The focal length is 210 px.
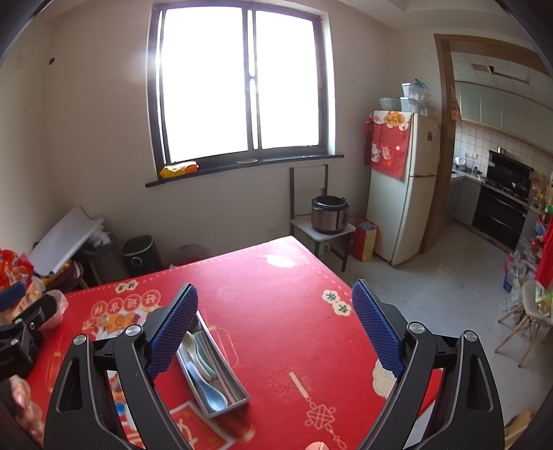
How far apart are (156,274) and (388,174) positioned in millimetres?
1758

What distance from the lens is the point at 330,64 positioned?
136.2 centimetres

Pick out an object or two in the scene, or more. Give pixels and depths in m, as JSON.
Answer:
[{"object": "tray", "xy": [238, 384], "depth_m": 0.332}, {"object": "blue spoon", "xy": [209, 391], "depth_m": 0.329}]

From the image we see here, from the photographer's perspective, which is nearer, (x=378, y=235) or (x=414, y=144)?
(x=414, y=144)

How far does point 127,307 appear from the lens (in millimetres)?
547

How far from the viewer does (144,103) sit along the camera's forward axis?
977mm

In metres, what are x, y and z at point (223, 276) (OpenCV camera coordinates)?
(-0.165, 0.154, 0.696)

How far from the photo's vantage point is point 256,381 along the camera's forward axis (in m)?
0.37

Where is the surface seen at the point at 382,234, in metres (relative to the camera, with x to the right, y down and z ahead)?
(1.017, 0.038, 1.800)

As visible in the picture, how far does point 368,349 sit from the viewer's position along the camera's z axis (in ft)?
1.36

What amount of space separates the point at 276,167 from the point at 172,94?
931mm

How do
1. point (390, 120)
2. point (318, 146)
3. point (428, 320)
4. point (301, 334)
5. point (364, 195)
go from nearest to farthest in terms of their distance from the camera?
point (301, 334) < point (428, 320) < point (390, 120) < point (318, 146) < point (364, 195)

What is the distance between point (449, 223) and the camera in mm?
2463

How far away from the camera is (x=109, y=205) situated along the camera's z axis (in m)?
1.10

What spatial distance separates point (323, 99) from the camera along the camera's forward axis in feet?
5.18

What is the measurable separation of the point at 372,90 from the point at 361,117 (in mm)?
322

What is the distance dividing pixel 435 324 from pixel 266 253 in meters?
1.40

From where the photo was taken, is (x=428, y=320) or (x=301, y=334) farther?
(x=428, y=320)
